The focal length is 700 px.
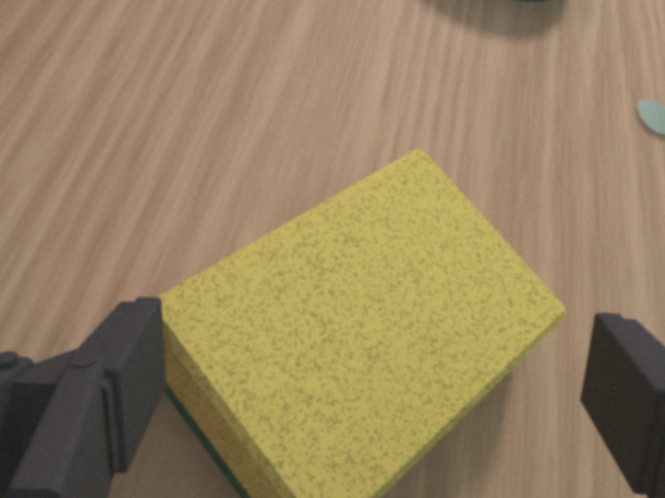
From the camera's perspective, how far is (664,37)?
0.392 metres

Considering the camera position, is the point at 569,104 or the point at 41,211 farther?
the point at 569,104

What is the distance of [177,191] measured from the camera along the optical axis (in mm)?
227

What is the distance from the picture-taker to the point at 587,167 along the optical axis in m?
0.310

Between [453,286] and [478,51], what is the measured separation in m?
0.155

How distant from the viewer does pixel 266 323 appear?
0.184m

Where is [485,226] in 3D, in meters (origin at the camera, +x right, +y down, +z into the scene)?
(0.050, -0.007, 0.230)

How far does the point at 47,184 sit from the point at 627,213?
0.233m

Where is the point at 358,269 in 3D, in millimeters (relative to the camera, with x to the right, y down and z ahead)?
(8, 6, 203)

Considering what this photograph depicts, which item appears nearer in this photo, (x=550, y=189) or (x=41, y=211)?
(x=41, y=211)

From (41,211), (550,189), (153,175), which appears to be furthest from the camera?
(550,189)

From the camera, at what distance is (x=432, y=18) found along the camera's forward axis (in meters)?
0.324

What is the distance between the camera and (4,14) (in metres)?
0.237

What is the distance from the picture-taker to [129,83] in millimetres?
242

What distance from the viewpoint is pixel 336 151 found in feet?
0.856

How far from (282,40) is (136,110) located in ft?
0.239

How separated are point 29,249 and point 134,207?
0.034 metres
